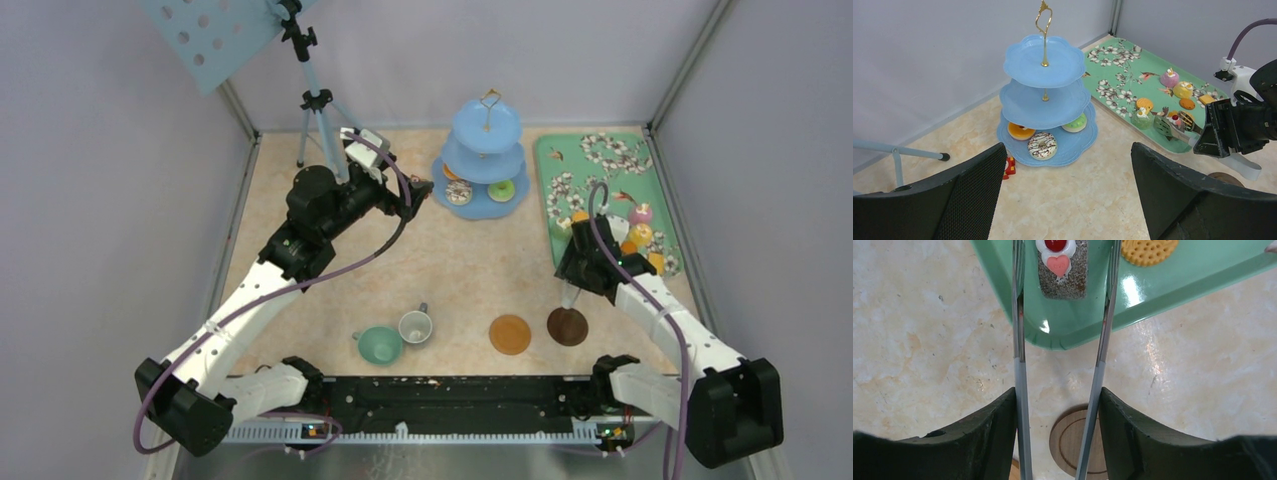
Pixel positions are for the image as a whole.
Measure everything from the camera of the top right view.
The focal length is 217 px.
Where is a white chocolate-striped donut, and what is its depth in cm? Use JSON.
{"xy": [1042, 145], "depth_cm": 50.6}
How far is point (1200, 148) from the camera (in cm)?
43.8
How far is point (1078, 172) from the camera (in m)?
0.501
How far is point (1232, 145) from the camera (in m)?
0.376
